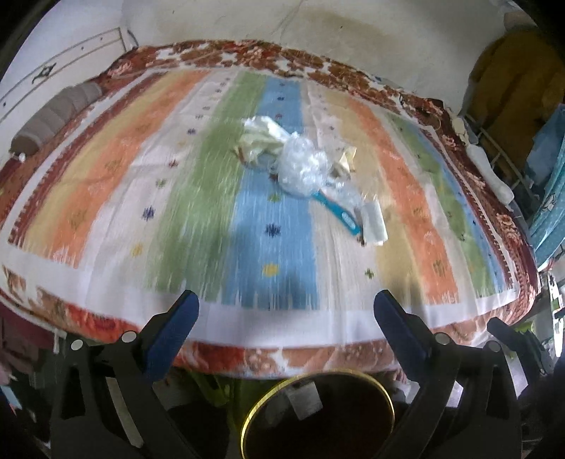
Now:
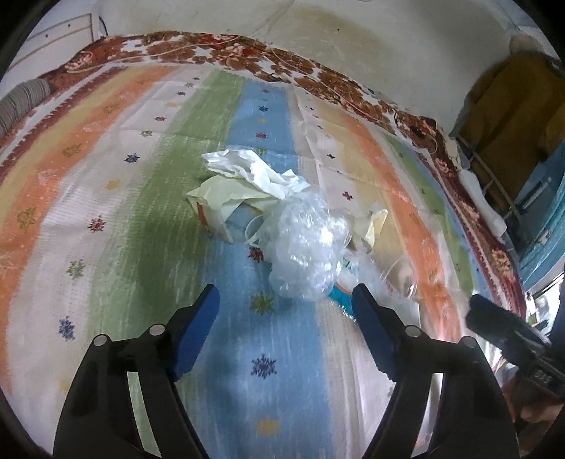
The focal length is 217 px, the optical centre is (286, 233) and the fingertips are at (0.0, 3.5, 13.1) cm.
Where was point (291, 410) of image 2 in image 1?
[288, 259]
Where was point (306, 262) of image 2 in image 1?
[296, 166]
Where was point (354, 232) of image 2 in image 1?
[334, 162]
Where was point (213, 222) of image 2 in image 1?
[248, 157]
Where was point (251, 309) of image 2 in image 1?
[268, 199]
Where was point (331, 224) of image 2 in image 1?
[316, 154]
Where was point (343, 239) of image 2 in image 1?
[325, 164]
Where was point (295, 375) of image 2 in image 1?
[292, 237]
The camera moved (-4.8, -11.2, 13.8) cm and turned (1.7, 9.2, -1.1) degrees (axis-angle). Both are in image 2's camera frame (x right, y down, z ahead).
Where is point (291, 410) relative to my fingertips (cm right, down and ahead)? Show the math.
Same point in image 1: (288, 259)
Lens distortion: too large to triangulate
Estimated depth ≈ 14.3 cm
Right of the camera ≈ 0.5 cm
Down from the camera ≈ 15.4 cm
Offset = (right, down, depth) − fingertips = (0.5, 15.4, 14.3) − (0.0, 3.5, 13.1) = (0.5, 11.9, 1.2) cm
Between the fingers? no
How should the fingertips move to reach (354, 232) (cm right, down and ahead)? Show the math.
Same point in image 1: (334, 162)
Lens distortion: too large to triangulate
Estimated depth ≈ 22.9 cm
Right of the camera ≈ 7.4 cm
Down from the camera ≈ -0.1 cm
Offset = (right, down, depth) − fingertips = (7.4, -0.1, 22.9) − (0.0, 3.5, 13.1) = (7.4, -3.6, 9.8) cm
Between the fingers? no
